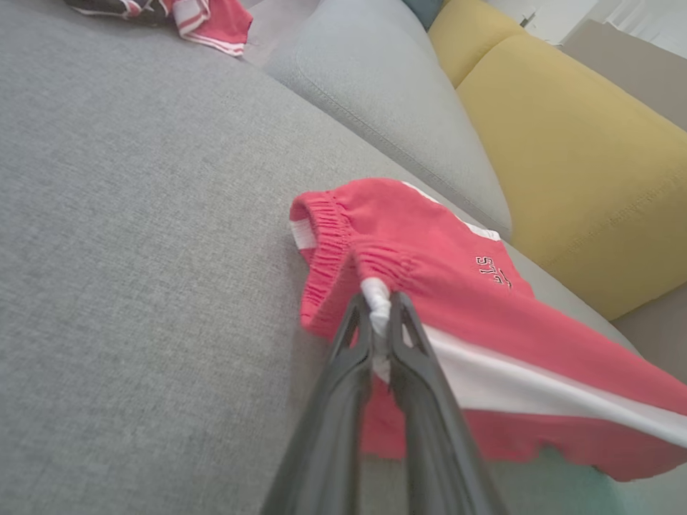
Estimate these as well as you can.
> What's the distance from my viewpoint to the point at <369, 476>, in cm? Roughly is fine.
16
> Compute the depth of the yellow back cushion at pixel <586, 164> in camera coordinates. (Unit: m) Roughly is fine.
0.68
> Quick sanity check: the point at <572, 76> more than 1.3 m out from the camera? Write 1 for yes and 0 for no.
0
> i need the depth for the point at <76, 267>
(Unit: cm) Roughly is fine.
14
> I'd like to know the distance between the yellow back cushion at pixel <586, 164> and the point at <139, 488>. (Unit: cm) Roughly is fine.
84
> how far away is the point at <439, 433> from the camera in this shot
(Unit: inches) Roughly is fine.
2
